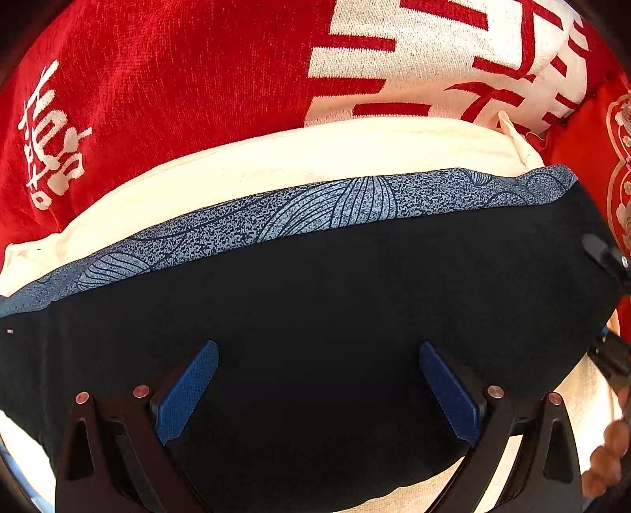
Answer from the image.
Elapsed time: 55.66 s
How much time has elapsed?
The elapsed time is 55.66 s.
Would you say the point at (x=495, y=219) is behind the folded dark pants at (x=316, y=316), depth-wise, from the camera's view?
yes
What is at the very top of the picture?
Red fabric with white characters
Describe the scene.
A dark piece of fabric with a blue patterned band along its upper edge lies over cream cloth. Red fabric with white characters is behind it, and dark gripper jaws with blue pads reach in from the bottom. Part of a hand shows at the right edge.
Tell me which of the point at (x=415, y=247) and the cream cloth at (x=300, y=166) is more distant from the lens.
cream cloth at (x=300, y=166)
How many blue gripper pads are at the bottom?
Two
